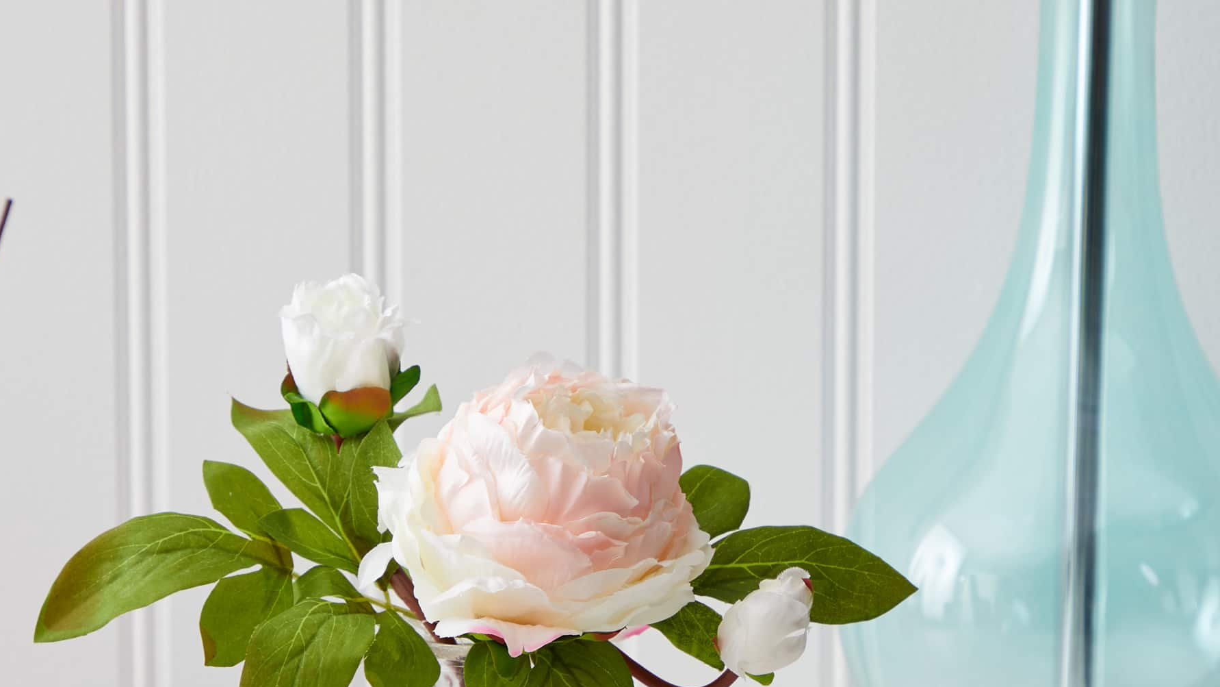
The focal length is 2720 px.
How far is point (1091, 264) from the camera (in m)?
1.160
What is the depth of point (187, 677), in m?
1.359
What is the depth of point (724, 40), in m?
1.304
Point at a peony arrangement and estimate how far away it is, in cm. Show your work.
Location: (474, 564)
Endpoints: (98, 536), (891, 605)
Apparent span = sqrt((891 - 98)^2 + (605 - 536)^2) = 796 px
True span ≈ 23.9 cm
Distance = focal length * true span / apparent span = 2720 * 23.9 / 796 = 81.7 cm
